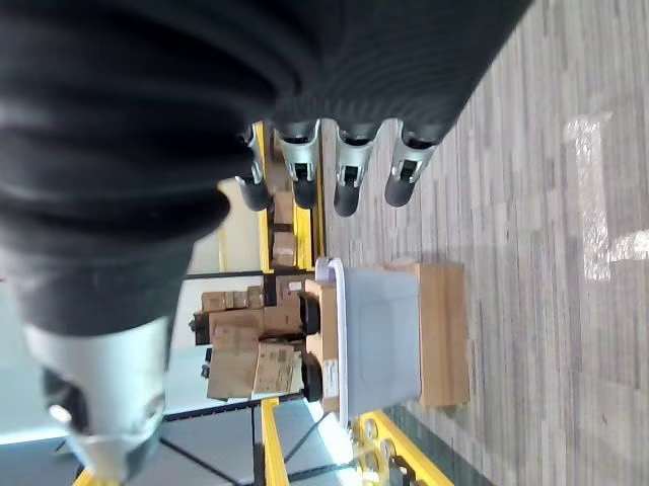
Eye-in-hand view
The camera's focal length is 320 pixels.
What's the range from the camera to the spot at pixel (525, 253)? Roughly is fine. The camera is 106 centimeters from the spot at pixel (525, 253).
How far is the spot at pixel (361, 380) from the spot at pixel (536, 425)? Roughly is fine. It comes to 58 centimeters.
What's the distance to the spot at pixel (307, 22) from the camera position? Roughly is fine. It's 6 centimeters away.
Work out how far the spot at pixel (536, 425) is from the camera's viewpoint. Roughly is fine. About 106 centimeters.
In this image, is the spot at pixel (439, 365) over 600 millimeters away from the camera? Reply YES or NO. YES
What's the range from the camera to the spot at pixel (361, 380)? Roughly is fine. Depth: 112 centimeters.
